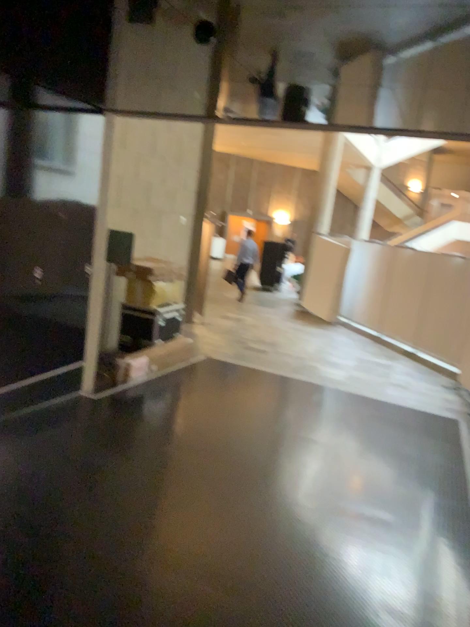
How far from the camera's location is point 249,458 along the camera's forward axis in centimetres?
441

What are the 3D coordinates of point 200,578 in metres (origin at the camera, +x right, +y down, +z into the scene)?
(-0.19, 1.42, 2.79)

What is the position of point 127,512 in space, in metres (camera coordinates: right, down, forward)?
(-0.69, 1.26, 3.31)

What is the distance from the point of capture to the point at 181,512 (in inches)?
135

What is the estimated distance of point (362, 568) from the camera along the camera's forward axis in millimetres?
3092

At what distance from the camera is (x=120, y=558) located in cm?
284

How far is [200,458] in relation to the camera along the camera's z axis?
4.27 metres

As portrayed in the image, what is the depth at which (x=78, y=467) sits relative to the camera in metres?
3.83

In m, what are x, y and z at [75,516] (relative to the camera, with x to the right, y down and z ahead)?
(-0.97, 1.24, 3.18)

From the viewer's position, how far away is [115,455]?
409 cm

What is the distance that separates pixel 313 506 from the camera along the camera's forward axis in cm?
374

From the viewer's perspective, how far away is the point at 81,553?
2832 mm

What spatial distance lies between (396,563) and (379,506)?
0.68 metres

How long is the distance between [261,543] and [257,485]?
2.56 ft
